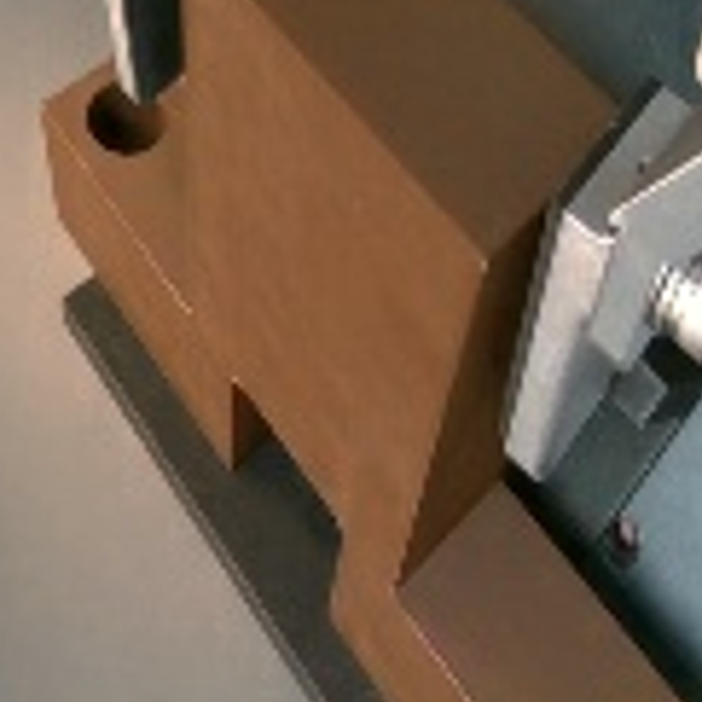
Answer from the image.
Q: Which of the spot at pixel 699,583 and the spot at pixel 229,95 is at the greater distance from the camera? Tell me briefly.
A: The spot at pixel 699,583.
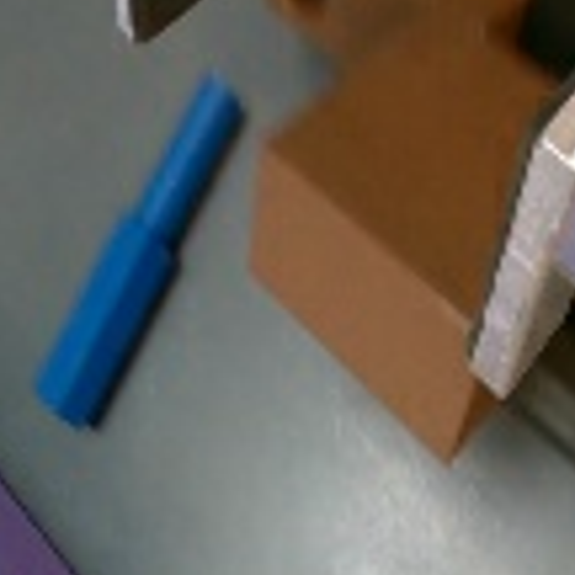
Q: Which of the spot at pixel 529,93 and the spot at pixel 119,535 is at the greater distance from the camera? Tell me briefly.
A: The spot at pixel 119,535.
